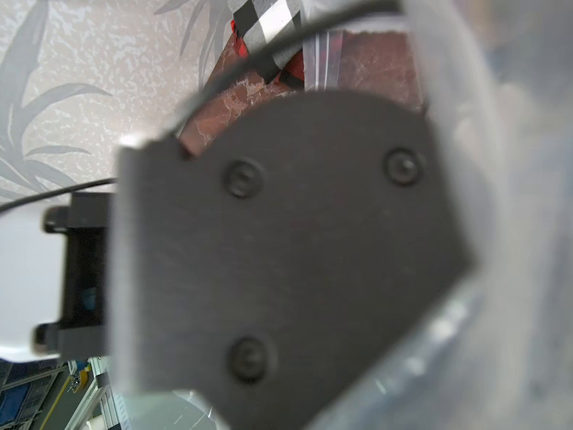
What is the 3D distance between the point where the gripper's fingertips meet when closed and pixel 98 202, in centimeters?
10.3

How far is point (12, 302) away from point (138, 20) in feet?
1.67

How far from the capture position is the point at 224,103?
0.45 m

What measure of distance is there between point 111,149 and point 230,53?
1.054 ft

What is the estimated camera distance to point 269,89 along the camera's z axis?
1.301 feet

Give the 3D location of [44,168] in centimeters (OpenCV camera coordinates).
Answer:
(-48.3, -8.5, 45.0)

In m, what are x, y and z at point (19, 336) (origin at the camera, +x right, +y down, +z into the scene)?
(-0.106, 0.045, 0.088)

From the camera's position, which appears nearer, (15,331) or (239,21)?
(15,331)

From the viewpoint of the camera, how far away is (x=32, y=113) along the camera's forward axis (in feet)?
1.29

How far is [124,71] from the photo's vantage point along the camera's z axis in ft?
1.46

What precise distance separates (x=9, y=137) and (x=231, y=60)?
1.355 ft

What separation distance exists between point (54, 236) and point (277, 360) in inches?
4.68

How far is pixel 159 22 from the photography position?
43.7cm

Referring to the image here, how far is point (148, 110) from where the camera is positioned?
511 millimetres

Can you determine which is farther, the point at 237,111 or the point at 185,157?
the point at 237,111

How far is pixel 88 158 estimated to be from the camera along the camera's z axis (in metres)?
0.49

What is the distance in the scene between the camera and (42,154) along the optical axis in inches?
17.13

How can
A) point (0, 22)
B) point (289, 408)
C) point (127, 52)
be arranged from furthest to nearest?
point (127, 52), point (0, 22), point (289, 408)

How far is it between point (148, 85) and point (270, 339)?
0.59 meters

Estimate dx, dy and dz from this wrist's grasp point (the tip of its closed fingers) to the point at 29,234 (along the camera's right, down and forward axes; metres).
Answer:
(-0.106, -0.043, 0.003)

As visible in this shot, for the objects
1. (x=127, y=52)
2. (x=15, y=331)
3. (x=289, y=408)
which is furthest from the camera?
(x=127, y=52)

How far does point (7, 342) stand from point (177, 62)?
1.797 feet

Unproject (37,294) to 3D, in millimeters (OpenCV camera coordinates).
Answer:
(-105, 31, 94)

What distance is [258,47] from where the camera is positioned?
0.32 meters

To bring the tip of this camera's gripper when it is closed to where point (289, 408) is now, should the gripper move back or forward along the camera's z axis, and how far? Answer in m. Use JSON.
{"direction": "back", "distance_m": 0.054}

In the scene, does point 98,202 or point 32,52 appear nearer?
point 98,202
